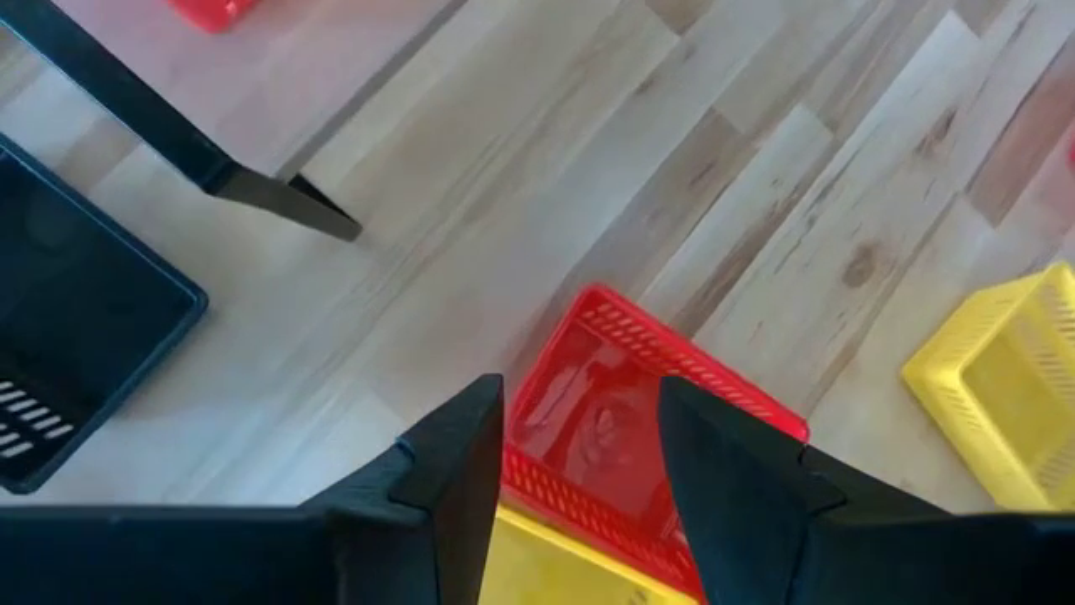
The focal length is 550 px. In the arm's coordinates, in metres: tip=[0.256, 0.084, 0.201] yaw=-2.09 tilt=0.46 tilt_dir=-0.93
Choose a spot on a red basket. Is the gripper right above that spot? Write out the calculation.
Red basket: pixel (583, 436)
Spot straight below the gripper: (490, 365)
Offset right in the picture ≈ 0.056 m
Offset up in the picture ≈ -0.044 m
Picture right, in the arm's axes = (cos(yaw), sin(yaw)) = (cos(-2.09), sin(-2.09)) = (-0.496, -0.868)
Picture up, in the arm's axes = (-sin(yaw), cos(yaw)) = (0.868, -0.496)
Move = offset right × picture right + offset up × picture up = 0.056 × (-0.496, -0.868) + (-0.044) × (0.868, -0.496) = (-0.066, -0.027) m
Goal = tip + move = (0.256, 0.084) + (-0.066, -0.027) = (0.190, 0.057) m
Length of the move = √((-0.066)² + (-0.027)²) = 0.071 m
Lined up (within 0.02 m)? 0.071 ≥ 0.02, so no
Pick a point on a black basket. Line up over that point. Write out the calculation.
Black basket: pixel (103, 308)
Spot straight below the gripper: (490, 365)
Offset right in the picture ≈ -0.205 m
Offset up in the picture ≈ 0.032 m
Picture right, in the arm's axes = (cos(yaw), sin(yaw)) = (cos(-2.09), sin(-2.09)) = (-0.496, -0.868)
Picture up, in the arm's axes = (-sin(yaw), cos(yaw)) = (0.868, -0.496)
Move = offset right × picture right + offset up × picture up = -0.205 × (-0.496, -0.868) + 0.032 × (0.868, -0.496) = (0.129, 0.162) m
Goal = tip + move = (0.256, 0.084) + (0.129, 0.162) = (0.385, 0.246) m
Length of the move = √(0.129² + 0.162²) = 0.207 m
Already lined up (within 0.02 m)? 0.207 ≥ 0.02, so no
